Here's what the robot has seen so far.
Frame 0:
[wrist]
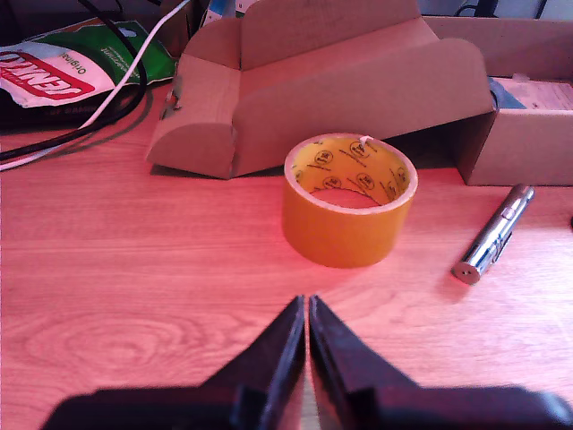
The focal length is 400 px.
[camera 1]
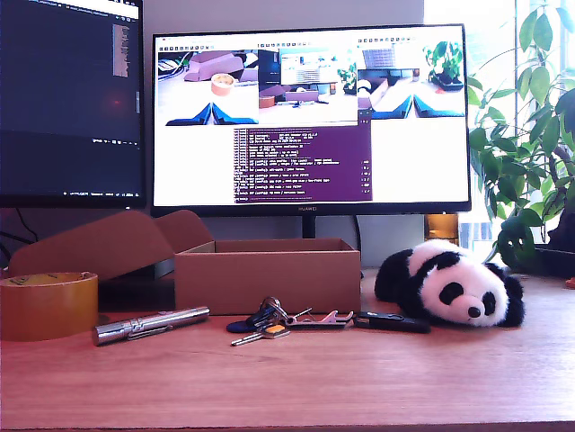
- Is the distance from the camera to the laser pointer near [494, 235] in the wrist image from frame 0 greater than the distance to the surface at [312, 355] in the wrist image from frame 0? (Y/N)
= Y.
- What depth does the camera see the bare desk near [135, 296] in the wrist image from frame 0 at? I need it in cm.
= 24.3
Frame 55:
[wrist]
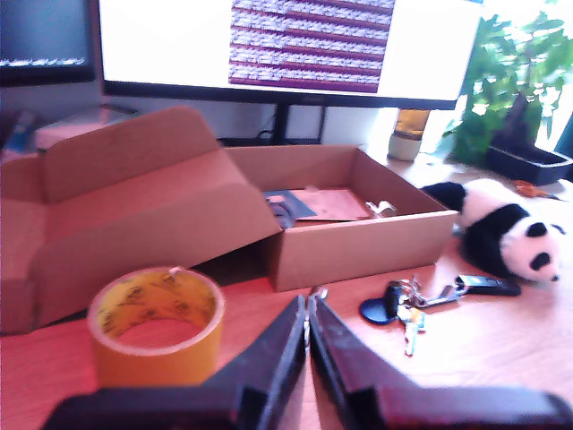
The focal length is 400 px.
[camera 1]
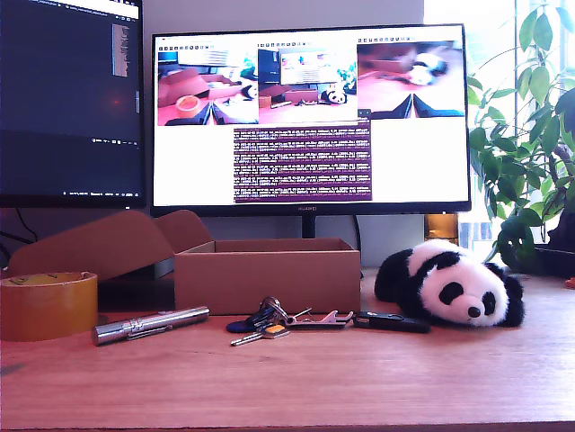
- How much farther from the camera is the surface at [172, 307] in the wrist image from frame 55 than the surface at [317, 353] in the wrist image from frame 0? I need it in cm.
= 21.9
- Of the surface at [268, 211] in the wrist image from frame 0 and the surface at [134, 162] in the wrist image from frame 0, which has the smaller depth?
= surface at [268, 211] in the wrist image from frame 0
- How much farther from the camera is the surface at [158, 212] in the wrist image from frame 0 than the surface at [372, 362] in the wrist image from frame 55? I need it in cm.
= 20.4
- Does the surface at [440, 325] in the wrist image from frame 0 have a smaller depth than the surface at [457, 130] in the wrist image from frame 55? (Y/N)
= Y.
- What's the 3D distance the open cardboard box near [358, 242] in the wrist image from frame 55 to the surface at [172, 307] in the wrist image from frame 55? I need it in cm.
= 17.7
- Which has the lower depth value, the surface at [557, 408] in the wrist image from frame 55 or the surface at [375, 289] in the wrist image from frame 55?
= surface at [557, 408] in the wrist image from frame 55
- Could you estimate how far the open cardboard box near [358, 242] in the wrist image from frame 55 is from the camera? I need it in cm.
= 38.6
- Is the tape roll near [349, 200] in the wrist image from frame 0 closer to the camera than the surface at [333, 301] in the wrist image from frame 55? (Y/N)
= Y.
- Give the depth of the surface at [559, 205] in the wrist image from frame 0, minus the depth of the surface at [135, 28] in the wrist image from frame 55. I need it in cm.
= -16.5
